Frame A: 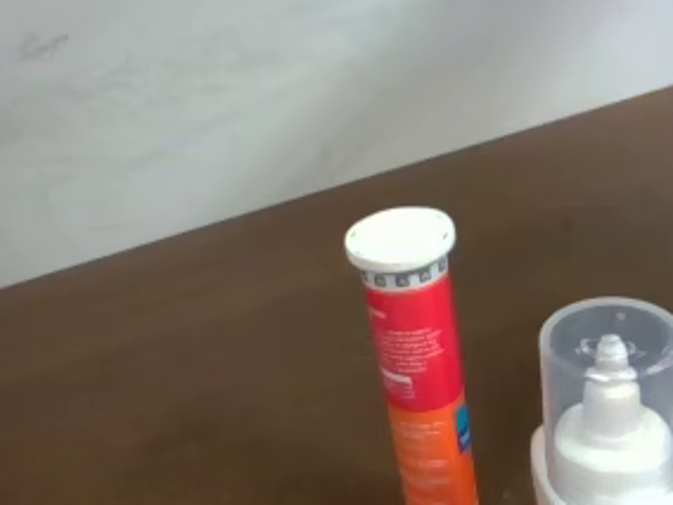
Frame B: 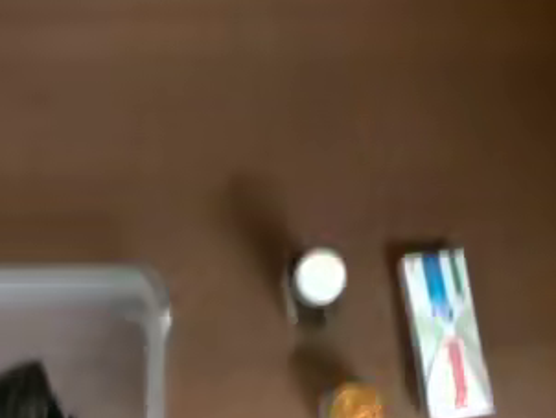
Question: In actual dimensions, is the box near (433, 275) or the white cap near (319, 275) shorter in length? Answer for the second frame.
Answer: the white cap

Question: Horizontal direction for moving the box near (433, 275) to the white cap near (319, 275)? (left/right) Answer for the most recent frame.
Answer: left

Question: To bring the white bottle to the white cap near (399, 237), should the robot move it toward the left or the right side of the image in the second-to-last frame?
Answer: left

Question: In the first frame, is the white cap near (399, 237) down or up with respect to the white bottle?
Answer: up

